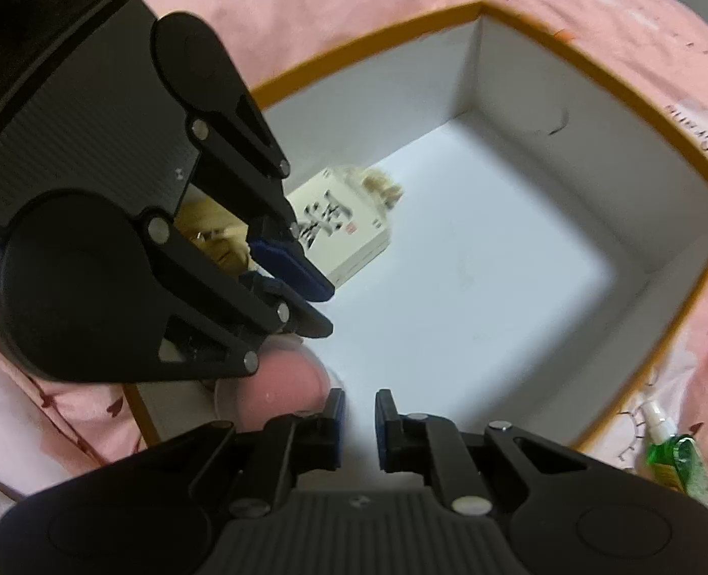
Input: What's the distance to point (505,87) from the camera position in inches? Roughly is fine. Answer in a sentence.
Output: Along the camera's viewing axis, point (505,87) is 10 inches out.
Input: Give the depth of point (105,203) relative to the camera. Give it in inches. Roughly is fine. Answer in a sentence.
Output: The estimated depth of point (105,203) from the camera is 3 inches.
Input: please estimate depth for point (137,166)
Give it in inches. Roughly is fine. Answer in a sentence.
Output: The picture puts point (137,166) at a depth of 3 inches.
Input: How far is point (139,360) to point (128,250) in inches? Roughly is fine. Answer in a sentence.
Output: Measured in 3D, the distance from point (139,360) to point (128,250) is 1 inch.
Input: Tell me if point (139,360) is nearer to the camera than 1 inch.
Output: No.
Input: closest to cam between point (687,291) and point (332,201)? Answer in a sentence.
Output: For point (687,291) versus point (332,201), closer to the camera is point (687,291).
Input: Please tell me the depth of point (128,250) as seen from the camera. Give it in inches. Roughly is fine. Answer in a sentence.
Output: Seen from the camera, point (128,250) lies at a depth of 3 inches.
